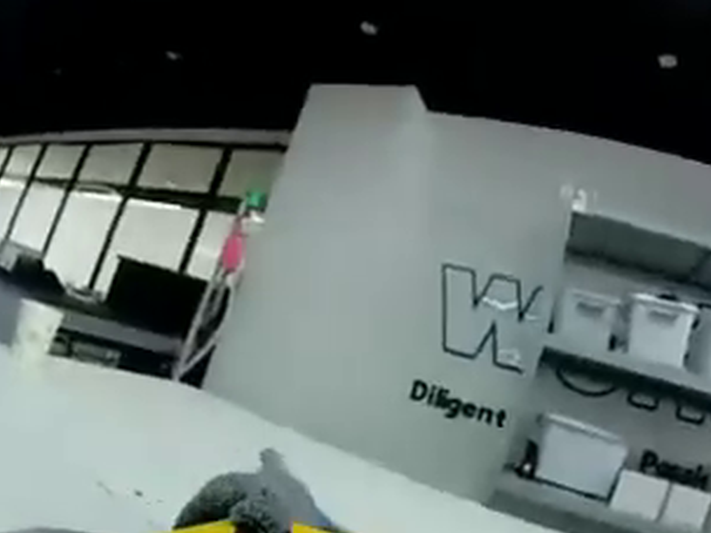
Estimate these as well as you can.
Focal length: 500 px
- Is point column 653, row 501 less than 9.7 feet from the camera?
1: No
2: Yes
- 2
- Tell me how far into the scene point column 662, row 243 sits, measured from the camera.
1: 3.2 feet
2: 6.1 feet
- 2
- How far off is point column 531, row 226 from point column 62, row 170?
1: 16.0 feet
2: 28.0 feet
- 1
